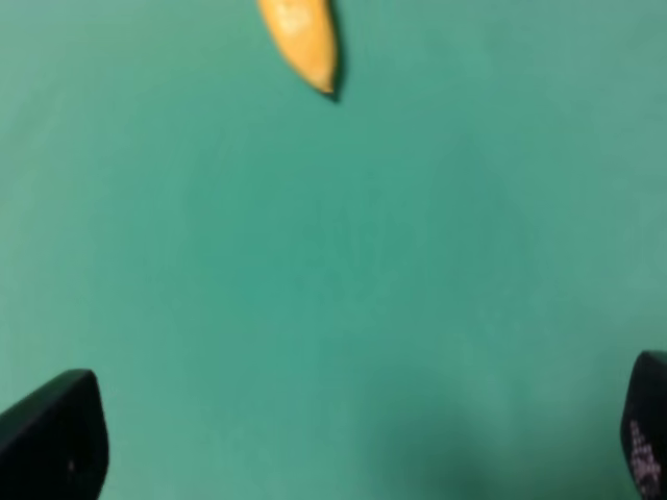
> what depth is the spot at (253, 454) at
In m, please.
It's roughly 0.328 m from the lens.
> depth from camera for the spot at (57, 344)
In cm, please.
Close to 33.4 cm.
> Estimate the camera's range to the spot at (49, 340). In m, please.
0.334 m, roughly.
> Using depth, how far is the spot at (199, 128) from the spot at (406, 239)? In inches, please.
It comes to 4.8 in.
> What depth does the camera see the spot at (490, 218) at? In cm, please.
Roughly 32.4 cm.
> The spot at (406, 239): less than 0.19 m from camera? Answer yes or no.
No
